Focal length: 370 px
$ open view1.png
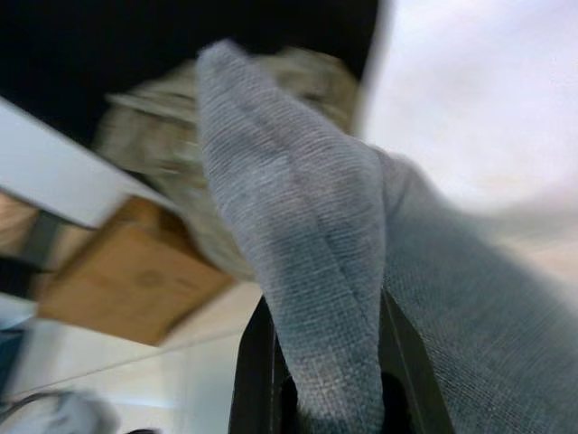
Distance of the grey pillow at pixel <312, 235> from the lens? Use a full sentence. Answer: The grey pillow at pixel <312, 235> appears at a camera distance of 0.068 metres.
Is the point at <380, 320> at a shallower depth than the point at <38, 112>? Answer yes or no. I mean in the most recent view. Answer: yes
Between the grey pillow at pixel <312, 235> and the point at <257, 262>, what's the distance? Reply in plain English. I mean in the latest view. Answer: Straight-line distance, the grey pillow at pixel <312, 235> to the point at <257, 262>: 0.013 metres.
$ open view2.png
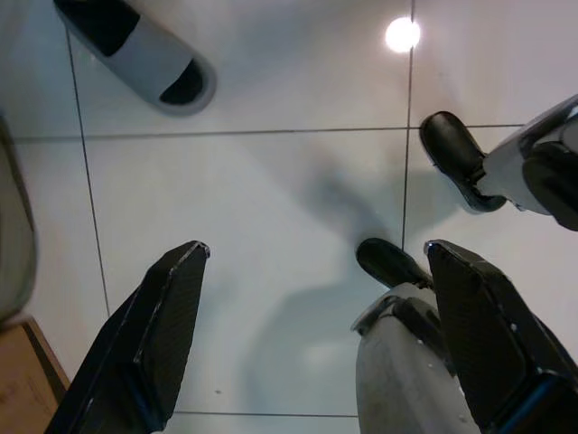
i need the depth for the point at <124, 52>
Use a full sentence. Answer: From the viewpoint of this photo, the point at <124, 52> is 0.519 metres away.
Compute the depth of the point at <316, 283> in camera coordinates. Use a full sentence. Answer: The camera is separated from the point at <316, 283> by 0.633 metres.
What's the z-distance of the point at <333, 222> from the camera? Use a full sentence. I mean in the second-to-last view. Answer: In camera coordinates, the point at <333, 222> has a depth of 0.069 metres.
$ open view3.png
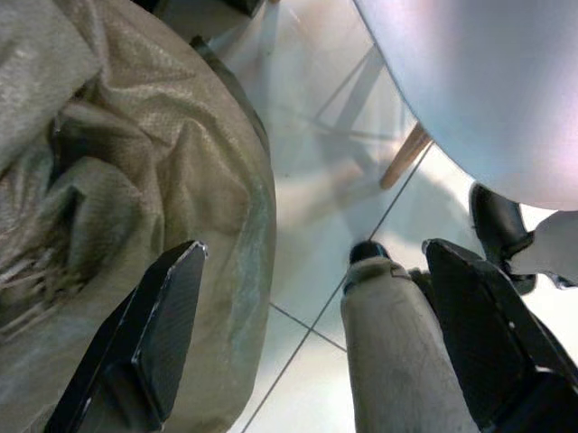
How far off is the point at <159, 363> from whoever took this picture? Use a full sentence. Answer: The point at <159, 363> appears at a camera distance of 0.076 metres.
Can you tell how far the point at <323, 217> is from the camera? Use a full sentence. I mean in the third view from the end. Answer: The camera sees the point at <323, 217> at a depth of 0.069 metres.
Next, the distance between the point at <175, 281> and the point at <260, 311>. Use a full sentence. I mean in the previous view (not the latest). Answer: Between the point at <175, 281> and the point at <260, 311>, the distance is 0.586 metres.
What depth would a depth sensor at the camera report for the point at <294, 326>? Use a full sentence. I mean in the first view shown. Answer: As far as I can tell, the point at <294, 326> is 0.065 metres from the camera.
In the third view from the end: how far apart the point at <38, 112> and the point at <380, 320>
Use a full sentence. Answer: A straight line from the point at <38, 112> to the point at <380, 320> would be 1.041 metres long.
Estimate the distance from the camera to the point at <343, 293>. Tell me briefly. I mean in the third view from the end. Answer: The scene depth at the point at <343, 293> is 0.064 metres.
